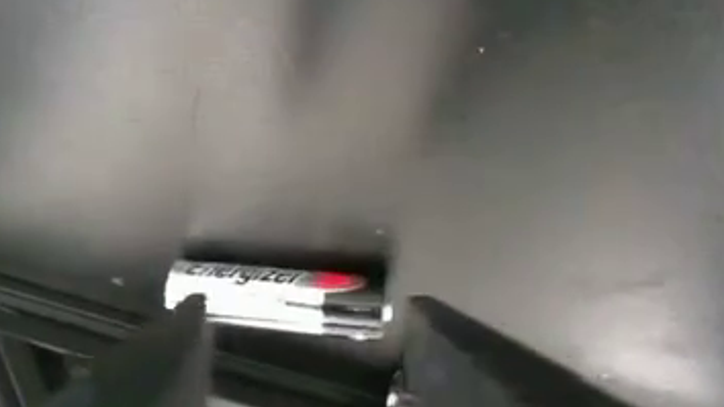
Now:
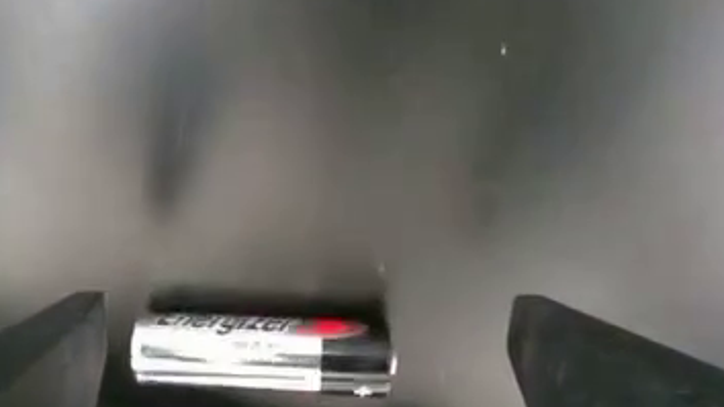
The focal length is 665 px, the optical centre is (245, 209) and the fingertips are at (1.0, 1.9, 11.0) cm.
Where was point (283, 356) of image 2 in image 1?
[291, 304]
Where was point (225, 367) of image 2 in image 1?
[242, 311]
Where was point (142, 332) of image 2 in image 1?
[174, 279]
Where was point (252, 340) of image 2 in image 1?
[265, 290]
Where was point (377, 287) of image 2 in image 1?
[382, 244]
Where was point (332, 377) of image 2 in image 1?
[332, 323]
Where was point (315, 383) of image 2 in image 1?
[318, 327]
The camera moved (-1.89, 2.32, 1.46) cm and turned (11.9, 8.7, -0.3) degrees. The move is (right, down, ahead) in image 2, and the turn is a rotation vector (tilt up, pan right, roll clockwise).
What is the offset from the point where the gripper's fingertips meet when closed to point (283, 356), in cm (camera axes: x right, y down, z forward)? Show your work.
Match in image 1: (291, 304)
Lens distortion: small
Corrected for the turn = (291, 304) rotated by (-11.9, -8.7, 0.3) degrees = (188, 452)
Disparity in y = 452 - 356 = 96 px
Pixels from centre = 452 - 209 = 243 px
Depth = (focal length * move down - pixels from centre * move ahead) / disparity = (665 * 2.32 - 243 * 1.46) / 96 = (1542.8 - 354.78) / 96 = 1188.02 / 96 = 12.4 cm
Right of the camera = (x - centre x) * depth / focal length = (283 - 245) * 12.4 / 665 = 0.7 cm
Down from the camera = (y - centre y) * depth / focal length = (356 - 209) * 12.4 / 665 = 2.7 cm
Offset = (right, down, depth) - fingertips = (0.7, 2.7, 12.4) - (1.0, 1.9, 11.0) = (-0.3, 0.8, 1.4) cm
Would closing now pinch that exact spot? maybe
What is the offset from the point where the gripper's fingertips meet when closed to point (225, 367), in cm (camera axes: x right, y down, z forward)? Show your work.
Match in image 1: (242, 311)
Lens distortion: small
Corrected for the turn = (242, 311) rotated by (-11.9, -8.7, 0.3) degrees = (136, 462)
Disparity in y = 462 - 367 = 95 px
Pixels from centre = 462 - 209 = 253 px
Depth = (focal length * move down - pixels from centre * move ahead) / disparity = (665 * 2.32 - 253 * 1.46) / 95 = (1542.8 - 369.38) / 95 = 1173.42 / 95 = 12.4 cm
Right of the camera = (x - centre x) * depth / focal length = (225 - 245) * 12.4 / 665 = -0.4 cm
Down from the camera = (y - centre y) * depth / focal length = (367 - 209) * 12.4 / 665 = 2.9 cm
Offset = (right, down, depth) - fingertips = (-0.4, 2.9, 12.4) - (1.0, 1.9, 11.0) = (-1.4, 1.0, 1.4) cm
Would closing now pinch that exact spot? maybe
